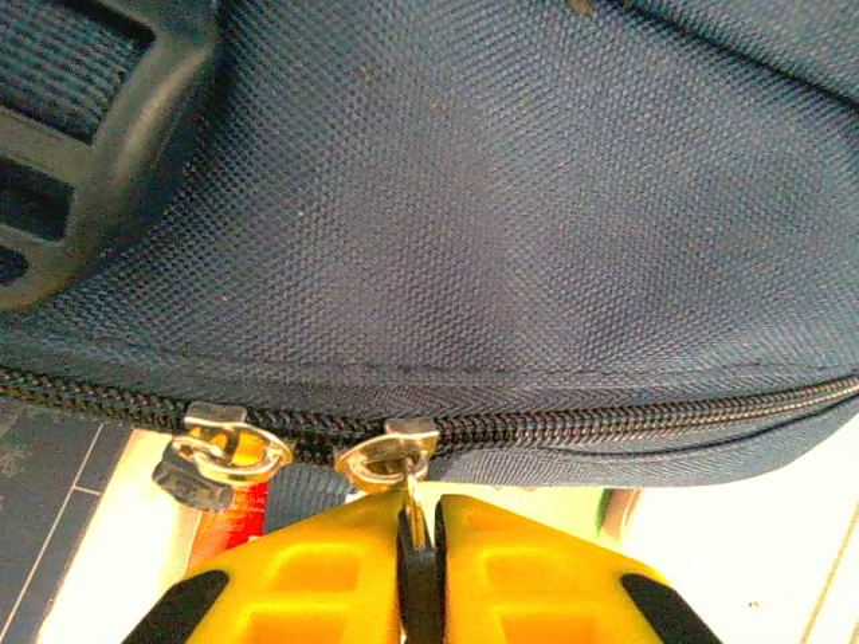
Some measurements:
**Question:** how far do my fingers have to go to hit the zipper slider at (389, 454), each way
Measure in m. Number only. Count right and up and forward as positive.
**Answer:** [-0.005, 0.019, -0.006]

